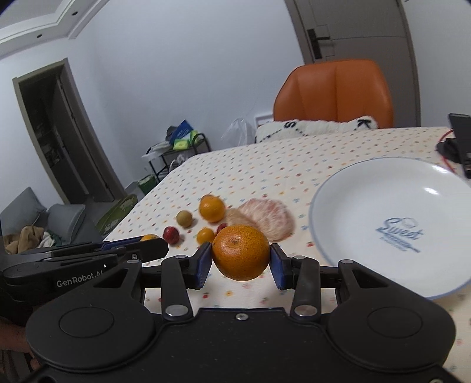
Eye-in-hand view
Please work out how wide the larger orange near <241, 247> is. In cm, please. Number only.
3.4
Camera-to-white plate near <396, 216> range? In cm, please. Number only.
20.7
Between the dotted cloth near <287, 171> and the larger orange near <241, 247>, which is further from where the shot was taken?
dotted cloth
